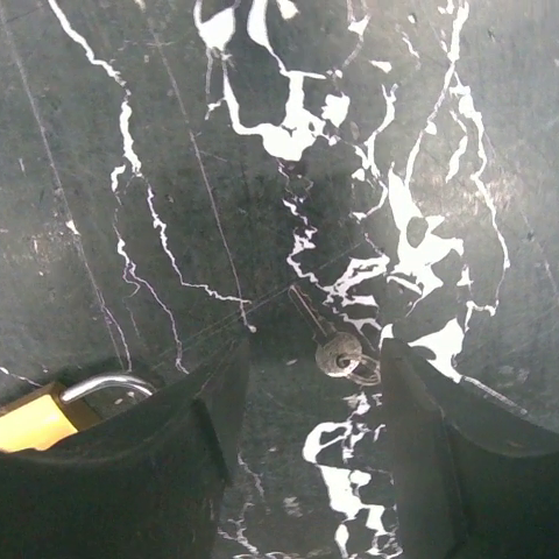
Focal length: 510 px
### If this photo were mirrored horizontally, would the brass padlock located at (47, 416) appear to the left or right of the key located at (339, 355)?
right

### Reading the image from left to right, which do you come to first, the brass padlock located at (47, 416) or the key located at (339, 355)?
the brass padlock

